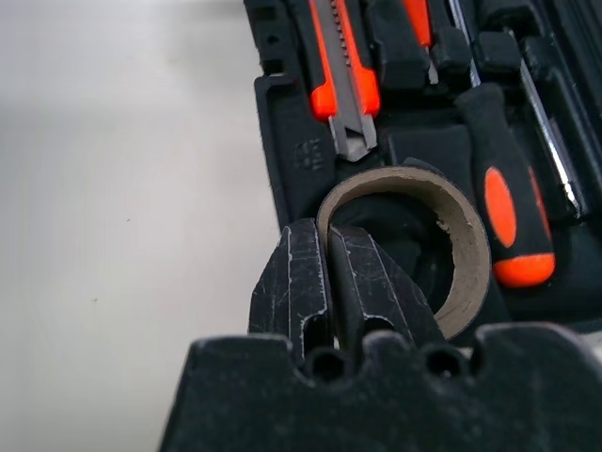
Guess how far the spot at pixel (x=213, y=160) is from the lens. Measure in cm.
15.6 cm.
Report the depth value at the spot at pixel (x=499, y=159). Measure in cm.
14.9 cm.
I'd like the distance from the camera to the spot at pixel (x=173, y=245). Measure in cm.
14.4 cm.
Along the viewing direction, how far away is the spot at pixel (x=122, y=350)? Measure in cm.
13.1 cm.
